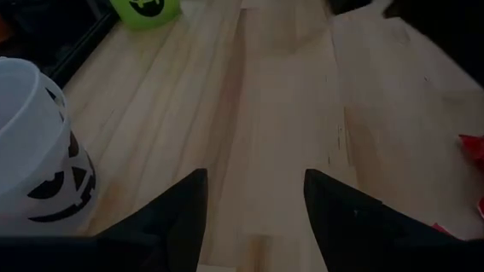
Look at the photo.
**Question:** Compared with the jaws, is the white bucket at pixel (11, 141) on the left or the right?
**Answer:** left

**Question:** Forward distance along the approach axis, fingertips to the white bucket at pixel (11, 141)?
**Answer:** 6 centimetres

